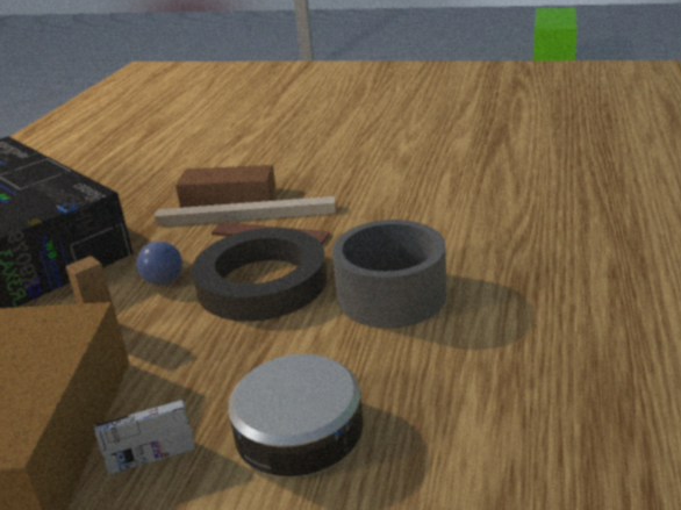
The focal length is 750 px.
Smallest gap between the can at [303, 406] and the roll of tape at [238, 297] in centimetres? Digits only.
9.3

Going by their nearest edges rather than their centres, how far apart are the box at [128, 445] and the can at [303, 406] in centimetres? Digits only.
2.6

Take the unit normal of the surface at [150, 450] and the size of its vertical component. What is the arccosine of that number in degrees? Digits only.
90

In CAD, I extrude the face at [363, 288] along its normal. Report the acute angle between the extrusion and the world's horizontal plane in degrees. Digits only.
0

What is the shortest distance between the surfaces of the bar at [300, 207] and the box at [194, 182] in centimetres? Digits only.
1.4

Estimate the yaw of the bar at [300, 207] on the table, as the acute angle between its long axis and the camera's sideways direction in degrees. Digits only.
0

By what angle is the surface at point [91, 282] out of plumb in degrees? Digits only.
0

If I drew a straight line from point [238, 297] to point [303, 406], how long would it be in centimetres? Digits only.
15.8

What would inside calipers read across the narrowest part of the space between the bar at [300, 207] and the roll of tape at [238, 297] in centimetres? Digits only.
6.6

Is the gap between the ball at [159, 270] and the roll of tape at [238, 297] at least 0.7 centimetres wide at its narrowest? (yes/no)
yes

